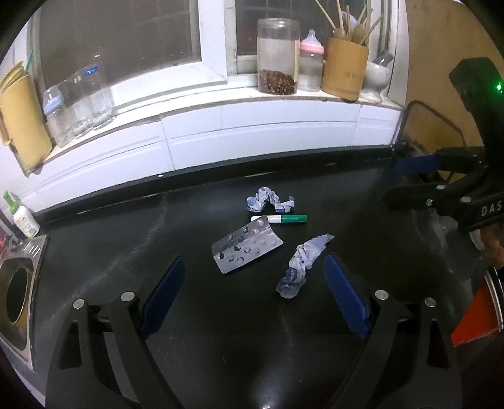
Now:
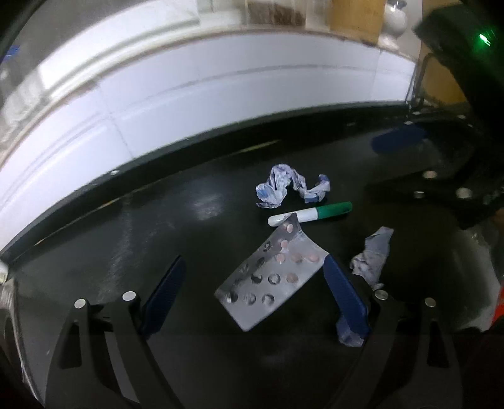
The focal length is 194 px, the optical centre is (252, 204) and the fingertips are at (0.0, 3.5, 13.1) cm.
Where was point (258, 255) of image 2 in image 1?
[240, 234]
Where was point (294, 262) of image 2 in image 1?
[261, 243]
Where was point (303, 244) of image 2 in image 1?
[268, 234]
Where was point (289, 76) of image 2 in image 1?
[282, 129]
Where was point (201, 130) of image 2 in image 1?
[220, 159]
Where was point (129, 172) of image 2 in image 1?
[170, 177]
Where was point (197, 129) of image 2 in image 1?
[218, 159]
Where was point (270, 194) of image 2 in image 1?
[254, 203]
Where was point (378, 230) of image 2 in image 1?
[322, 235]
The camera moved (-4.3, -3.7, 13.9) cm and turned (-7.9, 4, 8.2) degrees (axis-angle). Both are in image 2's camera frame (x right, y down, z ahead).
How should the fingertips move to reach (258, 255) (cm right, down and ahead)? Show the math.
In image 1: (240, 234)
Lens distortion: small
Without the rotation = (240, 234) rotated by (7.9, -4, -8.2) degrees = (229, 210)
Parallax in y = 210 - 255 = -45 px
Pixels from centre = 210 - 204 = 6 px
Depth = (focal length · move down - pixels from centre · move ahead) / parallax = (194 · (-3.7) - 6 · 13.9) / (-45) = (-717.8 - 83.4) / (-45) = -801.2 / (-45) = 17.8 cm
Right of the camera ≈ 0.6 cm
Down from the camera ≈ 4.9 cm
Offset = (right, down, depth) - fingertips = (0.6, 4.9, 17.8) - (0.0, 3.5, 13.1) = (0.6, 1.4, 4.7) cm
Is that point where the fingertips would close? no
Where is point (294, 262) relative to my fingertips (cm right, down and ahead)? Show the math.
In image 1: (261, 243)
Lens distortion: small
Without the rotation = (261, 243) rotated by (7.9, -4, -8.2) degrees = (251, 215)
Parallax in y = 215 - 262 = -47 px
Pixels from centre = 215 - 204 = 11 px
Depth = (focal length · move down - pixels from centre · move ahead) / parallax = (194 · (-3.7) - 11 · 13.9) / (-47) = (-717.8 - 152.9) / (-47) = -870.7 / (-47) = 18.5 cm
Right of the camera ≈ 4.2 cm
Down from the camera ≈ 5.8 cm
Offset = (right, down, depth) - fingertips = (4.2, 5.8, 18.5) - (0.0, 3.5, 13.1) = (4.2, 2.3, 5.4) cm
Is that point where the fingertips would close? no
